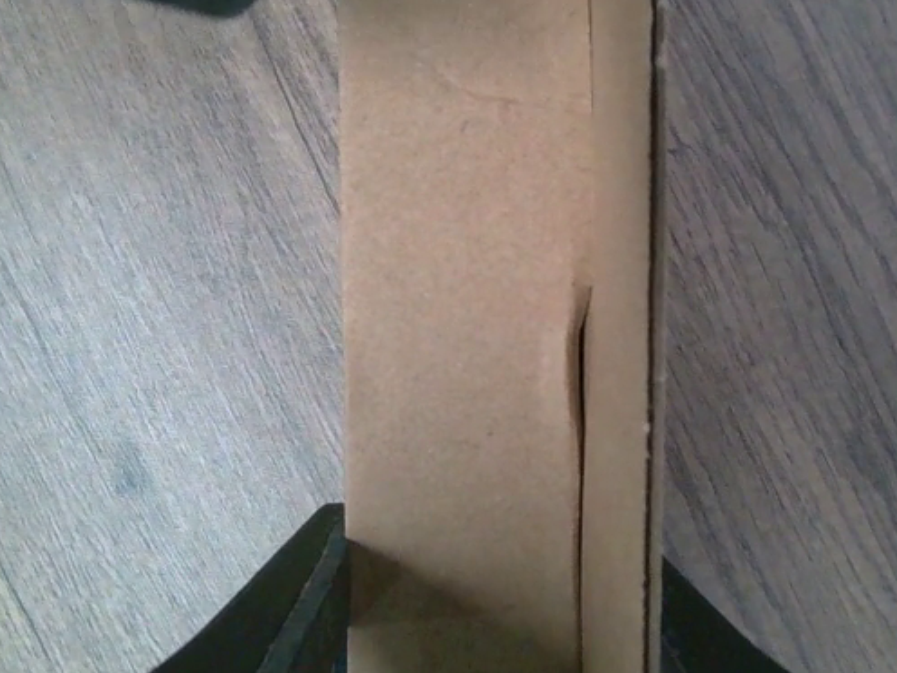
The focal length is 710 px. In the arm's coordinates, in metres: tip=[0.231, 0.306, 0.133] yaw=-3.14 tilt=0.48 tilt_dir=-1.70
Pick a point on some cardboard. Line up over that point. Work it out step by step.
Cardboard: at (503, 207)
Spot straight below the gripper: (469, 547)
Error right in the picture ≈ 0.002 m
Error up in the picture ≈ 0.044 m
Picture right, in the arm's axes = (cos(yaw), sin(yaw)) = (cos(-3.14), sin(-3.14)) = (-1.000, -0.002)
Picture up, in the arm's axes = (-sin(yaw), cos(yaw)) = (0.002, -1.000)
Move = error right · picture right + error up · picture up = 0.002 · (-1.000, -0.002) + 0.044 · (0.002, -1.000) = (-0.002, -0.044) m
Goal = tip + move = (0.231, 0.306) + (-0.002, -0.044) = (0.229, 0.262) m
Length of the move = √((-0.002)² + (-0.044)²) = 0.044 m
Lined up already (within 0.02 m)? 0.044 ≥ 0.02, so no
